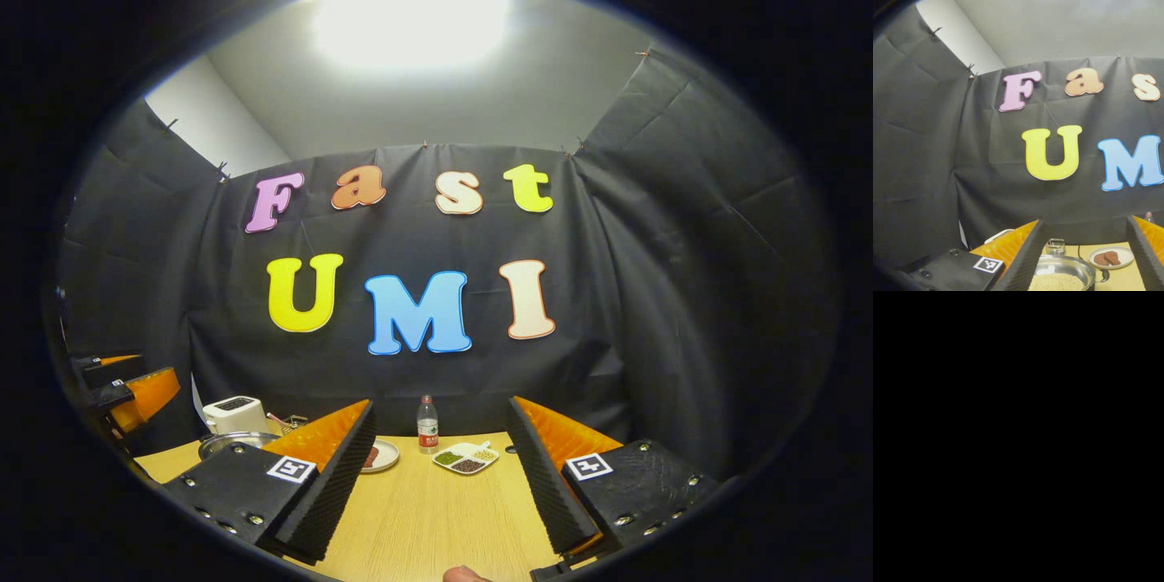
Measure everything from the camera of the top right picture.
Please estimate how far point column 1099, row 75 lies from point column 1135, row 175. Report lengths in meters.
Approx. 0.788 m.
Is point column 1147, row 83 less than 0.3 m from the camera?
No.
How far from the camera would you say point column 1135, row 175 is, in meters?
Approx. 0.711 m.
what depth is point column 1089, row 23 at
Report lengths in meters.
Approx. 1.671 m.
